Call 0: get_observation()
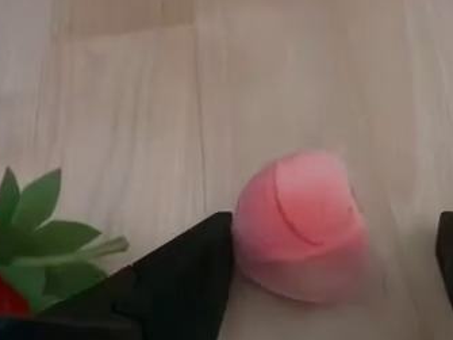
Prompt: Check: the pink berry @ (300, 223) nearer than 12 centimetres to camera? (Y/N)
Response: Y

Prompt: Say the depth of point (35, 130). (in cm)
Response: 13.0

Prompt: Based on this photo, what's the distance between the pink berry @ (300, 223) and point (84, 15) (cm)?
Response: 10.8

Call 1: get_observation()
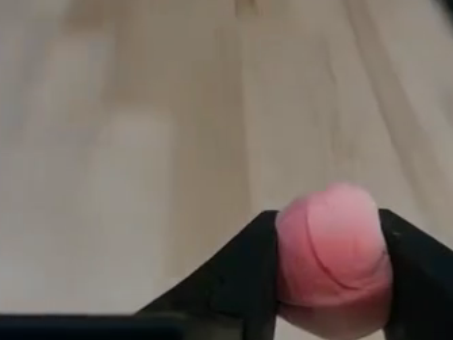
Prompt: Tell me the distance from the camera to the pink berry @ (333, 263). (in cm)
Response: 8.4

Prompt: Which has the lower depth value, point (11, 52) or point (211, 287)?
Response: point (211, 287)

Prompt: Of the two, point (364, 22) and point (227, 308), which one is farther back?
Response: point (364, 22)

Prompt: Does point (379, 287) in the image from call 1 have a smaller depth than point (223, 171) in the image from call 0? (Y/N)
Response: Y

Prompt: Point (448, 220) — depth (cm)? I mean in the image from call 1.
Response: 23.5

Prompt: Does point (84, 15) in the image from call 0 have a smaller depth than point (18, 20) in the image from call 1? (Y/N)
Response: Y

